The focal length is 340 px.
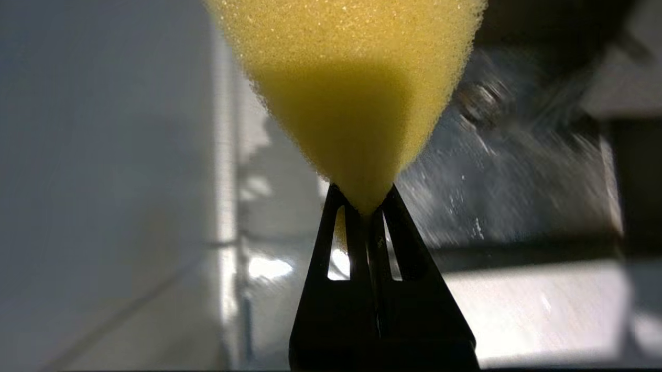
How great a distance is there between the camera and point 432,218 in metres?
0.572

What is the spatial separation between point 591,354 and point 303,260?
0.348 metres

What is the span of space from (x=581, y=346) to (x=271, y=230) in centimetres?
38.2

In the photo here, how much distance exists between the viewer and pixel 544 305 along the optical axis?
387mm

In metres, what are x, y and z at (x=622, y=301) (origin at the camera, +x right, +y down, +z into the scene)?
(0.341, 0.135, 0.388)

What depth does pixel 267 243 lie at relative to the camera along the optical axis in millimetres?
387

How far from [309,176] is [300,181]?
0.012m

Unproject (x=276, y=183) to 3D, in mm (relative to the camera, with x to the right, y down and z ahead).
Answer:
(-63, -2, 397)

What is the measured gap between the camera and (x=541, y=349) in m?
0.382

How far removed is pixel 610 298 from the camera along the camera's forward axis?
15.29 inches

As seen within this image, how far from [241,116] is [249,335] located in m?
0.247

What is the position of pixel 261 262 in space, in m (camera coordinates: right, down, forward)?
(-0.078, 0.087, 0.383)

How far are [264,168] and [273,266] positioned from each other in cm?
11.3

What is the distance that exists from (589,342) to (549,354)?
0.166 feet

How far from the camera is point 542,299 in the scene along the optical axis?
388mm

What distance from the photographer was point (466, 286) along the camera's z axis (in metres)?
0.387

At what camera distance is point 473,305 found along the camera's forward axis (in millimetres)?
385

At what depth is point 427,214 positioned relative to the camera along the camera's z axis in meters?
0.573
